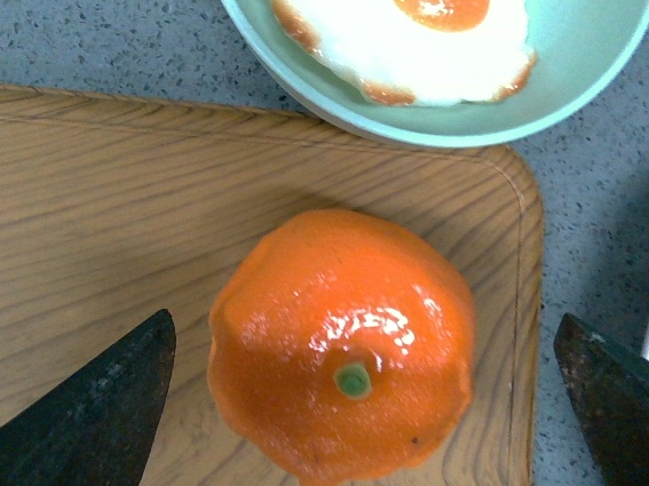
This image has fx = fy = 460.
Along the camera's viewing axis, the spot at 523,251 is 17.0 centimeters out.
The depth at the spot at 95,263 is 14.8 centimeters.
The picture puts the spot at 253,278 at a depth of 10.8 centimeters.
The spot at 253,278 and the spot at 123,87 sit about 10.2 centimeters from each other.
